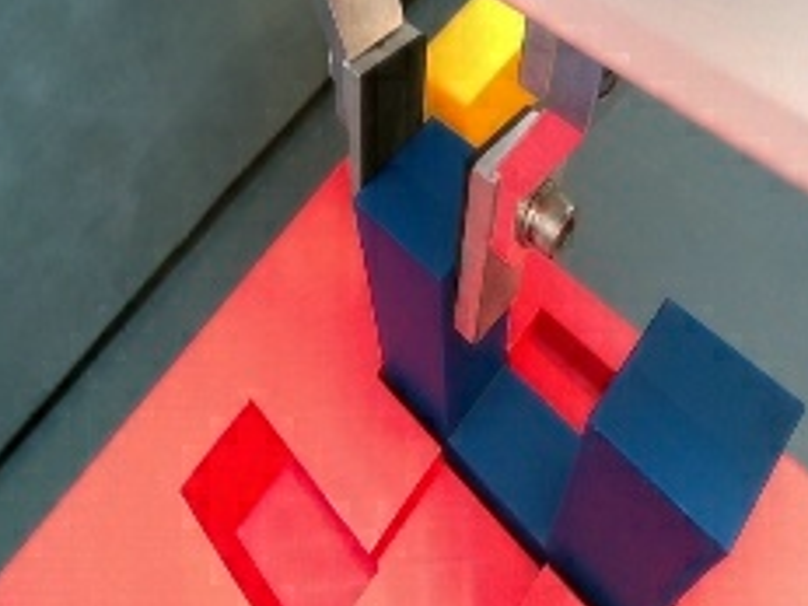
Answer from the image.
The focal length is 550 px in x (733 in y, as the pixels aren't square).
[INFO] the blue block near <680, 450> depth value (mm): 108
